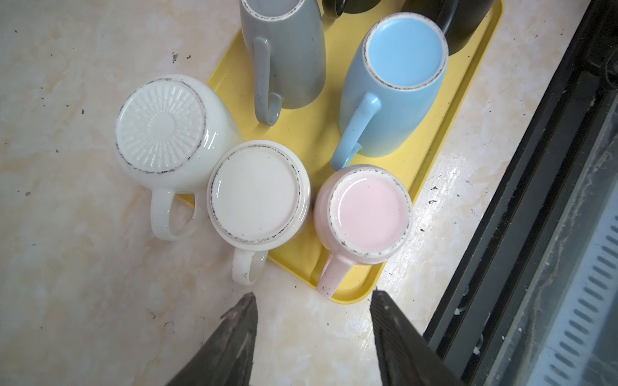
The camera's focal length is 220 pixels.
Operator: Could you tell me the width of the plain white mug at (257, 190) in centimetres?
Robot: My estimate is 7.8cm.
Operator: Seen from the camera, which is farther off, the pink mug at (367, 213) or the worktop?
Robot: The worktop lies farther out.
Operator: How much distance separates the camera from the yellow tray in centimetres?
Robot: Its depth is about 25.4cm.
